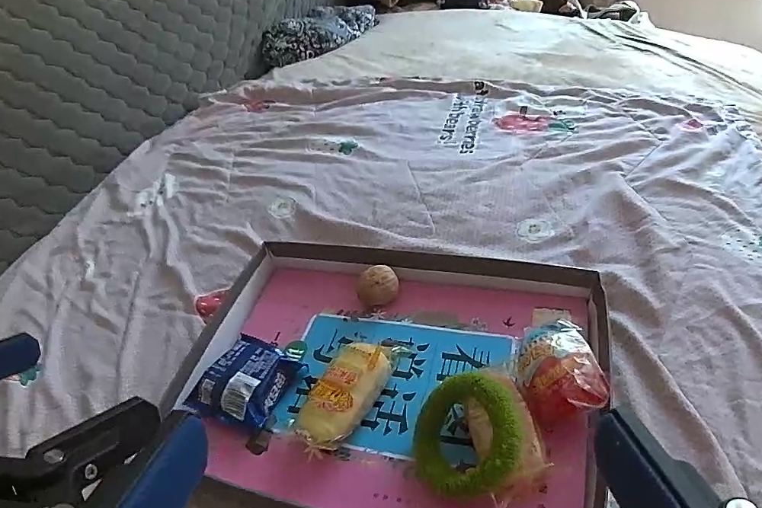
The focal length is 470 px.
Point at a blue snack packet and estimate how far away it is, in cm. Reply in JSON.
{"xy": [245, 384], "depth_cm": 31.8}
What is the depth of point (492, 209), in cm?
47.1
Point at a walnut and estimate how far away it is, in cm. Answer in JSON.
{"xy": [377, 285], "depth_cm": 38.7}
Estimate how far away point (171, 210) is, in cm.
55.3
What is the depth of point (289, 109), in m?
0.749
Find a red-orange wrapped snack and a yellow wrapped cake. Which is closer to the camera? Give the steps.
Red-orange wrapped snack: pixel (561, 373), depth ≈ 27.4 cm
Yellow wrapped cake: pixel (344, 392), depth ≈ 30.6 cm
Depths: 27.4 < 30.6
Answer: red-orange wrapped snack
